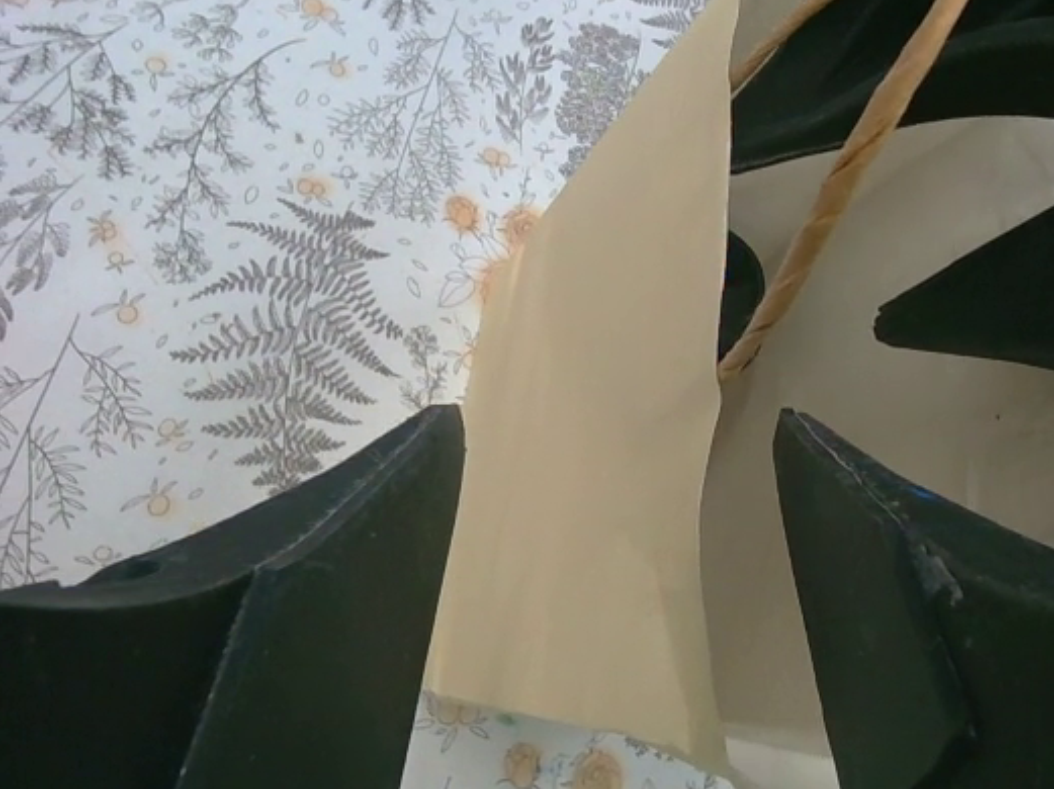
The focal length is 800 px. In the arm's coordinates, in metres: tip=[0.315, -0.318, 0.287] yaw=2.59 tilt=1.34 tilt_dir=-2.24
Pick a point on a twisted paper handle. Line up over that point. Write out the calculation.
Twisted paper handle: at (864, 142)
Where the gripper would land: (368, 583)
Gap right in the image ≈ 0.035 m
Gap up in the image ≈ 0.052 m
Image right, in the arm's axes = (cos(yaw), sin(yaw)) = (cos(2.59), sin(2.59)) = (-0.852, 0.524)
Image up, in the arm's axes = (-sin(yaw), cos(yaw)) = (-0.524, -0.852)
Move = gap right × image right + gap up × image up = 0.035 × (-0.852, 0.524) + 0.052 × (-0.524, -0.852) = (-0.057, -0.026) m
New position = tip + move = (0.315, -0.318) + (-0.057, -0.026) = (0.258, -0.344) m
Length of the move = √((-0.057)² + (-0.026)²) = 0.063 m
Lined up to begin with (within 0.02 m)? 0.063 ≥ 0.02, so no
